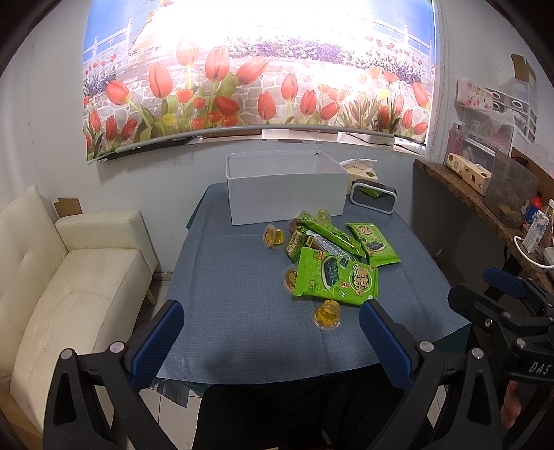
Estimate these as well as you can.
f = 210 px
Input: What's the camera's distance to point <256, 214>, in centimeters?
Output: 49 centimeters
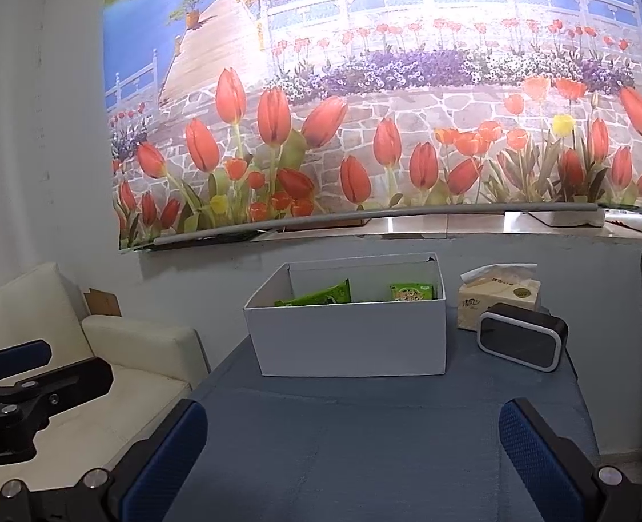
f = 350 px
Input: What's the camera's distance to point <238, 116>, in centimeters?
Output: 74 centimeters
